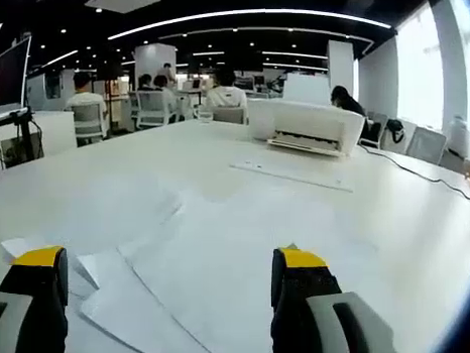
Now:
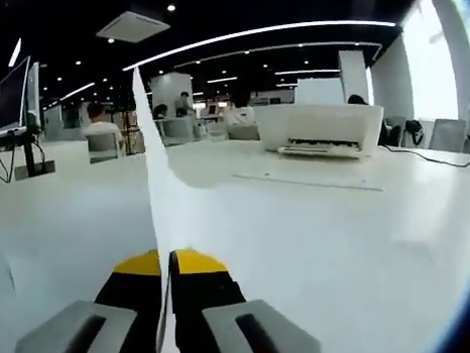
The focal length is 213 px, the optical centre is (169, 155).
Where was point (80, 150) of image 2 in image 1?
[66, 121]
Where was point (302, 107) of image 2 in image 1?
[290, 104]
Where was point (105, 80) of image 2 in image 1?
[88, 48]
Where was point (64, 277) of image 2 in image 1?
[126, 262]
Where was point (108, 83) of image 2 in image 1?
[91, 51]
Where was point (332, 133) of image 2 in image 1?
[316, 131]
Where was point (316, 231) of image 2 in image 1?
[296, 221]
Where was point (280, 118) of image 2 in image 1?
[269, 112]
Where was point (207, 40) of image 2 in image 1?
[195, 16]
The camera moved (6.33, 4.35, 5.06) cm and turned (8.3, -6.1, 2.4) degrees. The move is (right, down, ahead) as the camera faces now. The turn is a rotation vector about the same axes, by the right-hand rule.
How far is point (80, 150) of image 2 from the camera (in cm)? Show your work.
In image 1: (66, 121)
Lens distortion: too large to triangulate
Depth: about 189.9 cm
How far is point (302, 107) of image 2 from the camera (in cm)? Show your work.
In image 1: (290, 104)
Lens distortion: too large to triangulate
Depth: about 51.7 cm
